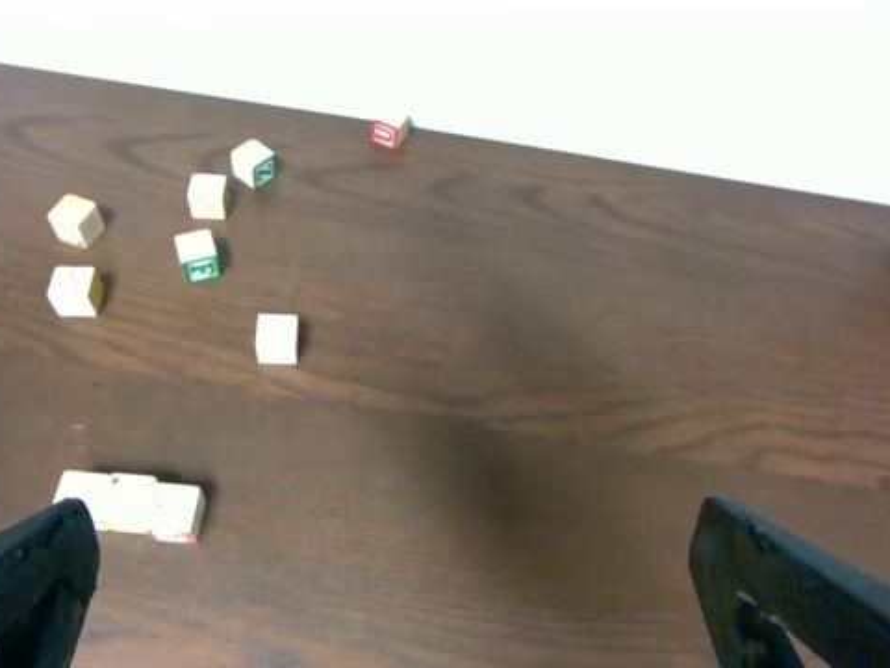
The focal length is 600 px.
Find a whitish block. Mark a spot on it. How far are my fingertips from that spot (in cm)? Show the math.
Where the fingertips would meet: pixel (382, 552), depth ~ 9.5 cm
Whitish block: pixel (75, 216), depth ~ 51.1 cm
Ahead = object depth - fingertip depth = 51.1 - 9.5 = 41.6 cm
Right of the fingertips ~ -26.3 cm
Down from the fingertips ~ -13.3 cm
Distance = sqrt(ahead**2 + right**2 + down**2) = sqrt(41.6**2 + (-26.3)**2 + (-13.3)**2) = 51.0 cm
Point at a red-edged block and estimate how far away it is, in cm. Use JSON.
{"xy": [392, 130], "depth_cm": 61.4}
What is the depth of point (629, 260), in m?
0.584
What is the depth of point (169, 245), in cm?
54.1
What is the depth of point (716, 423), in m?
0.493
